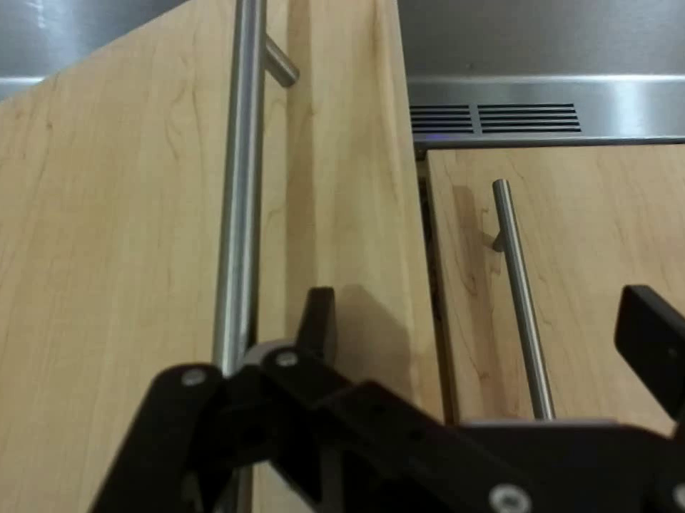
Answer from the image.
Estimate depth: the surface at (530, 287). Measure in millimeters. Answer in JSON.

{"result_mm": 362}

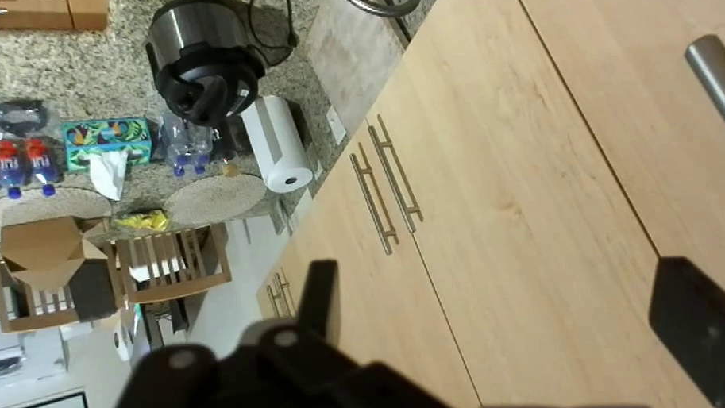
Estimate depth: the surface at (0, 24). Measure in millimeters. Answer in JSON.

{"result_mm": 1394}

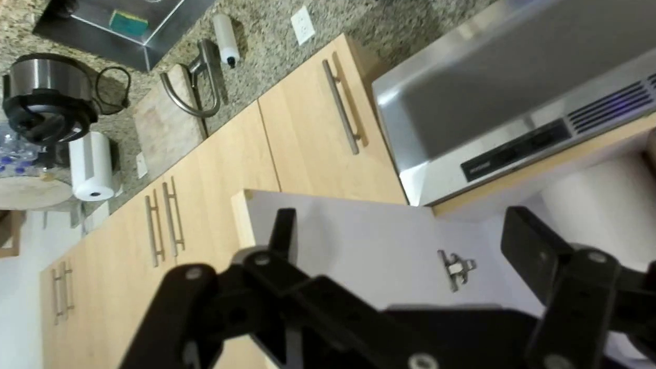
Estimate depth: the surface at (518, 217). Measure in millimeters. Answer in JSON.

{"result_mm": 148}

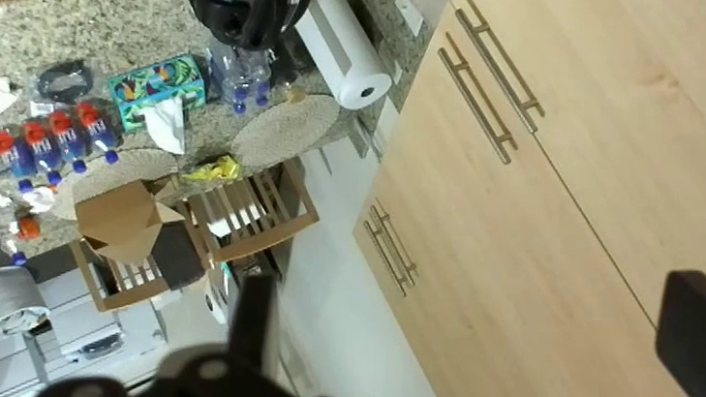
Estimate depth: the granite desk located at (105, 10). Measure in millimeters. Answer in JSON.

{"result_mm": 1566}

